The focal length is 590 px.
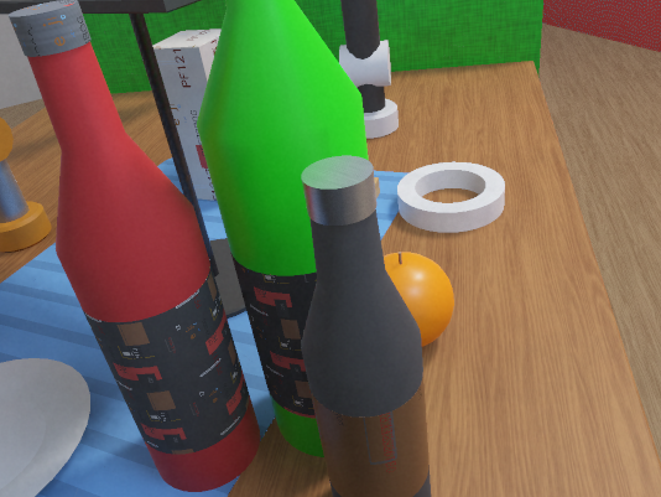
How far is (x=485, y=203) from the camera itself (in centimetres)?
60.1

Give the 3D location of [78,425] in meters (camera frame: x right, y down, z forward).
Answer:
(-0.188, 0.132, 0.436)

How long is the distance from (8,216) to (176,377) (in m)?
0.470

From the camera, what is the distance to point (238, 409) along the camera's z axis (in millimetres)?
381

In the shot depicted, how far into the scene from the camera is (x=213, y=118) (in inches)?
11.19

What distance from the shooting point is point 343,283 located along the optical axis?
25.6 cm

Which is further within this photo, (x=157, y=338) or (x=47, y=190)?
(x=47, y=190)

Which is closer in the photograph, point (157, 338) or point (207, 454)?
point (157, 338)

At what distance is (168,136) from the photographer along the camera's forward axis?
50.1 cm

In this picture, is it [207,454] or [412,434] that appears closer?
[412,434]

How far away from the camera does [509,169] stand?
70.7 centimetres

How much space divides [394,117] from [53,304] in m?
0.501

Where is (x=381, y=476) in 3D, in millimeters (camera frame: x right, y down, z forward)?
(27, 119, 307)

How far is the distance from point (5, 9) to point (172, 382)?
26.1 cm

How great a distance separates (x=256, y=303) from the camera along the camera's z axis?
34.0cm

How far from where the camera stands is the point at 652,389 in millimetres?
1188

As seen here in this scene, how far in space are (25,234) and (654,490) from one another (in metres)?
0.669
